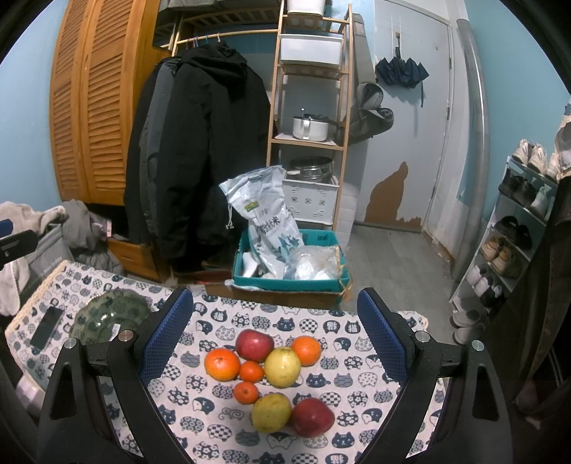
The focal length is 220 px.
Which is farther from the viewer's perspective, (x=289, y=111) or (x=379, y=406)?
(x=289, y=111)

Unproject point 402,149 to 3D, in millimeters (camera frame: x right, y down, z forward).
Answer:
(900, -630, 1447)

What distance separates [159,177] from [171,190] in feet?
0.219

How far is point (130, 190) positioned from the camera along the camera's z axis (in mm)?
665

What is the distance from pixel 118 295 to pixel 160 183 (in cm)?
36.2

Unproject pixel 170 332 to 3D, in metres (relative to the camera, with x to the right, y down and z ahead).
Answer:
(-0.050, 0.045, 0.081)

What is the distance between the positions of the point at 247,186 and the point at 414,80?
1383 millimetres

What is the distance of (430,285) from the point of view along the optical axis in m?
1.169

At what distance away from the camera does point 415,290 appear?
1128mm

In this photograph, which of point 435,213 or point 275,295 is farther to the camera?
point 435,213

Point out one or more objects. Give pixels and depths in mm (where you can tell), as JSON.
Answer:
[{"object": "black phone", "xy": [47, 327]}, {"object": "bowl", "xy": [110, 318], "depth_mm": 402}, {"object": "shoe rack", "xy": [515, 228]}, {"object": "teal box", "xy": [289, 282], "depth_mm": 632}]

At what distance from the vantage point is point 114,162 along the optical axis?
693mm

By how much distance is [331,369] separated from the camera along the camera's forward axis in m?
0.389

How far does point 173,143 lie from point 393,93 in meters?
1.496

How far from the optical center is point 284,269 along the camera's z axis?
698 millimetres

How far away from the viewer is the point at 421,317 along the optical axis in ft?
1.529

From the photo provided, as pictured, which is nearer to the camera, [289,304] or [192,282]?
[289,304]

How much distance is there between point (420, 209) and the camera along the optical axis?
1.665m
